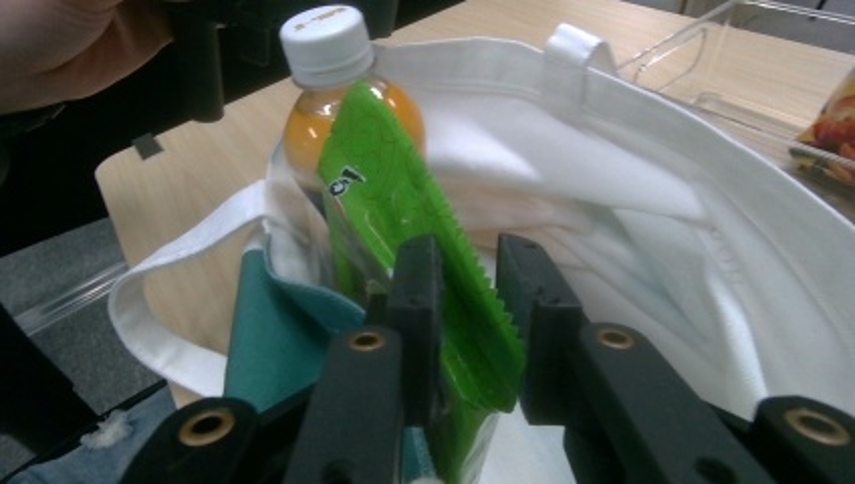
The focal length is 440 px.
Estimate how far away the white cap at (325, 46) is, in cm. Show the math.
True size: about 3.0 cm
Endpoints: (286, 59), (367, 33)
Size in the image = sqrt((367 - 286)^2 + (59 - 33)^2) = 85 px
Distance = focal length * true size / size in the image = 440 * 3.0 / 85 = 15.5 cm
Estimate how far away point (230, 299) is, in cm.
29.7
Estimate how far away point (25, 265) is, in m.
1.335
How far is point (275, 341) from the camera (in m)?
0.173
